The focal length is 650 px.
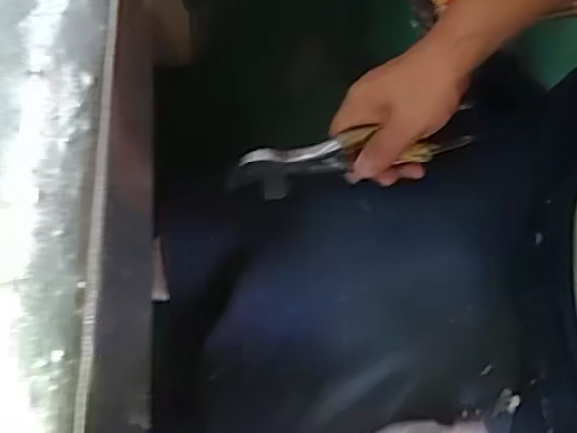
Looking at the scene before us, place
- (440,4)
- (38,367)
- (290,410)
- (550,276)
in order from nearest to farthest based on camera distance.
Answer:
(38,367) < (550,276) < (290,410) < (440,4)

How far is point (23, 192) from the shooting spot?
15.47 inches

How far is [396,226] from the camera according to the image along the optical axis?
1.731ft

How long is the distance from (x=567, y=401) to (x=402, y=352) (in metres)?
0.132

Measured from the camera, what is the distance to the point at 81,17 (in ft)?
1.326

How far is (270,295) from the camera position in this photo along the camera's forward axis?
572 millimetres

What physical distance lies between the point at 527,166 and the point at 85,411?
34.5cm

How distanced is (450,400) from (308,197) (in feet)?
0.649

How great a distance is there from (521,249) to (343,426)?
0.653 feet

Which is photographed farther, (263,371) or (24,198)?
(263,371)

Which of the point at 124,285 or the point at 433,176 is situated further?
the point at 433,176

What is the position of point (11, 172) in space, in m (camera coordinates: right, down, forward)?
(-0.161, -0.027, 0.395)

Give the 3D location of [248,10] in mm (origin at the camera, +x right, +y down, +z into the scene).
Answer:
(-68, -356, 1099)

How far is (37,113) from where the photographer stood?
400 millimetres

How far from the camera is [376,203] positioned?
20.73 inches

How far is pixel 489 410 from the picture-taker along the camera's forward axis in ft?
1.628

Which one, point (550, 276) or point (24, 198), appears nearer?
point (24, 198)

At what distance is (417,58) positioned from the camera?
45.6cm

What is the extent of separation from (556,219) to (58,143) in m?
0.351

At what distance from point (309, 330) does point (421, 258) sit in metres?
0.115

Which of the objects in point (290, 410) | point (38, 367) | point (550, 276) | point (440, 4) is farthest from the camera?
point (440, 4)

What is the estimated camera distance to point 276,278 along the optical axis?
56.8 centimetres

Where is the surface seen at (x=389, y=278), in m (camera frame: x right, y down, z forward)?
(0.084, 0.051, 0.539)
